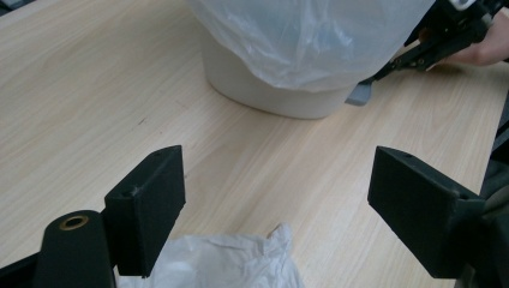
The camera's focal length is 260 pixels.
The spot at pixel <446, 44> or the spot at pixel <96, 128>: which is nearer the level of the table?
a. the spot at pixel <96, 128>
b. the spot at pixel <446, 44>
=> a
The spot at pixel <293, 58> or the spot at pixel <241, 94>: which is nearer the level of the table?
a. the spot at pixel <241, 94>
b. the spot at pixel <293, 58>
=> a
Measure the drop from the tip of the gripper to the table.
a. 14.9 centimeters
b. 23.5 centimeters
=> a
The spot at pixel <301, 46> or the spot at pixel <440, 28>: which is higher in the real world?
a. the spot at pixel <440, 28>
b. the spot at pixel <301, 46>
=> b
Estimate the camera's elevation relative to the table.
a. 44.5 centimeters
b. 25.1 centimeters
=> b
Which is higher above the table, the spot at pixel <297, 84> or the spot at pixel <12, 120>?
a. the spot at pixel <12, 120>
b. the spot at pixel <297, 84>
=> b
